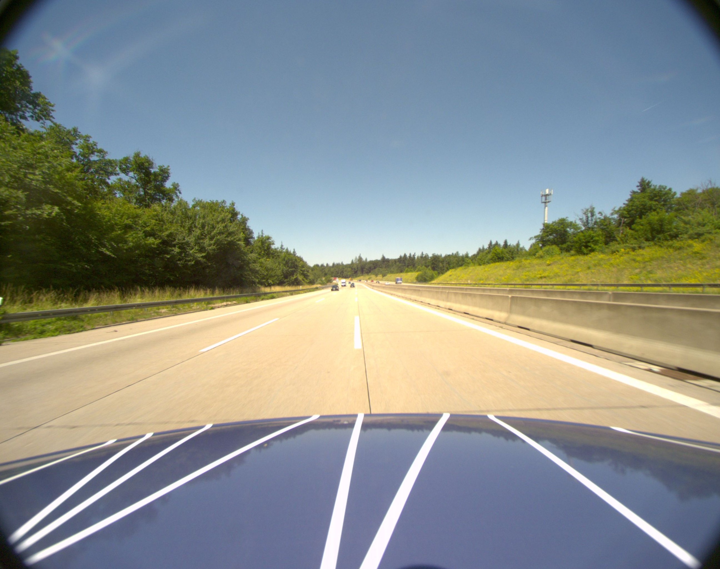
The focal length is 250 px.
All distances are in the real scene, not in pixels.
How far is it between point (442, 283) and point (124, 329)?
235 feet

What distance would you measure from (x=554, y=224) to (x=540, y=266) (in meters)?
29.8

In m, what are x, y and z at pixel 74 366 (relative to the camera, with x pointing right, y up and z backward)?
(-6.48, -1.78, -5.71)

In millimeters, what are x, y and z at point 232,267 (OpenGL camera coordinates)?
(-15219, 2302, -29960)

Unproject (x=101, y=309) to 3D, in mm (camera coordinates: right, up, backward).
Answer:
(-11732, -1019, -11417)

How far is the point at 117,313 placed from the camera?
12.2 m

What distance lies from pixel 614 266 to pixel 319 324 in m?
40.7

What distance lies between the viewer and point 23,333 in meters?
8.64

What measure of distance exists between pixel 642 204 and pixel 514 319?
7848 cm

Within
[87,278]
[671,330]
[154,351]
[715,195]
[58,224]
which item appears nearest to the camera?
[671,330]

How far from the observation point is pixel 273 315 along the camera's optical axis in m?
14.4

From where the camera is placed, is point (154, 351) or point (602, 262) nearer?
point (154, 351)

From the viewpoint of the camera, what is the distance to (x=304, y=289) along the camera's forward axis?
180 feet

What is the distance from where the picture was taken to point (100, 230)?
18054 millimetres

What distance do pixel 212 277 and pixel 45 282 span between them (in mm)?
13807

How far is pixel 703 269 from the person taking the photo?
22667 millimetres

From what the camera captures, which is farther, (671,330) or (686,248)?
(686,248)

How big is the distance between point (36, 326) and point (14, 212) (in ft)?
23.0

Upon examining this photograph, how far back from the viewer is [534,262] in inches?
1990

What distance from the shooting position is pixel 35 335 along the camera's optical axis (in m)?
8.73

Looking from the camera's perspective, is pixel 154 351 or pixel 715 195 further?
pixel 715 195

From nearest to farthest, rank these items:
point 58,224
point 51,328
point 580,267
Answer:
point 51,328
point 58,224
point 580,267

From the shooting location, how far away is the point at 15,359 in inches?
254
